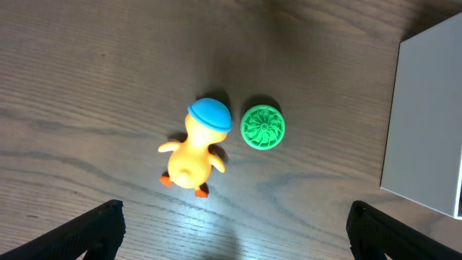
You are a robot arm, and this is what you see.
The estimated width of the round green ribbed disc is 5.0cm.
